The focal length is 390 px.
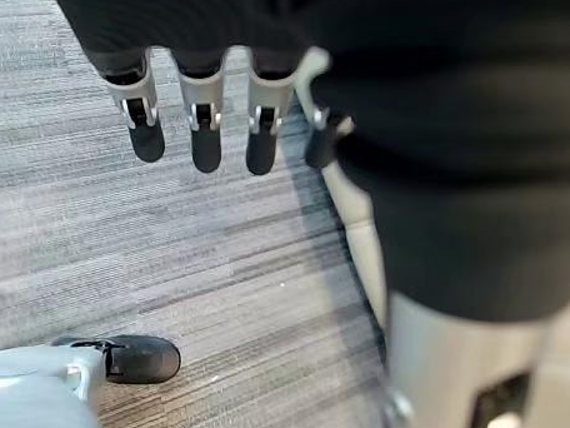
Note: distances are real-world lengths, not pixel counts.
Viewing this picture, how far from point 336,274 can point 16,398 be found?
50.7cm

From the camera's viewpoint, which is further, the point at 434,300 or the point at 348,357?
the point at 348,357

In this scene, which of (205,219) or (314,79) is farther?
(205,219)

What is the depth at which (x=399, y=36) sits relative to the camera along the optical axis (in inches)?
2.03

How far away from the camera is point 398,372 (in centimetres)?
7.8

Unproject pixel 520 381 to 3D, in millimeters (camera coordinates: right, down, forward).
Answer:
(41, 30, 70)

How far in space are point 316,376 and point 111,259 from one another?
367 millimetres

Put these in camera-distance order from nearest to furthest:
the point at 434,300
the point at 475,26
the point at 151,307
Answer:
1. the point at 475,26
2. the point at 434,300
3. the point at 151,307

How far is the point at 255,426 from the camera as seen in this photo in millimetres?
573

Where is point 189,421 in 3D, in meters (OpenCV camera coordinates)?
(-0.136, 0.294, 0.539)

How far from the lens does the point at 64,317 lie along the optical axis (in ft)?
1.661

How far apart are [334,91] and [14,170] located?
59.5cm

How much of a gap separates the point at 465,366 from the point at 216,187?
58.2 cm

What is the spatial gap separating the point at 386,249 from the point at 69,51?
663 millimetres

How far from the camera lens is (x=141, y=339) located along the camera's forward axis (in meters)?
0.515

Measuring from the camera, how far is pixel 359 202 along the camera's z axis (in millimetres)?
727

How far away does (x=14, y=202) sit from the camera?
0.514 metres

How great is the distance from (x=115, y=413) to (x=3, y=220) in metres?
0.297

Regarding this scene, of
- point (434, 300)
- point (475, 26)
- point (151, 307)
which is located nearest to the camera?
point (475, 26)

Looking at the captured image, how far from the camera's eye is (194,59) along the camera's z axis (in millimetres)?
126

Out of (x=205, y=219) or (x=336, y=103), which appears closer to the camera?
(x=336, y=103)

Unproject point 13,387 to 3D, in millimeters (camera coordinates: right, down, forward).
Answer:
(-199, 127, 273)

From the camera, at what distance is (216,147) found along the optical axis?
19.5 centimetres
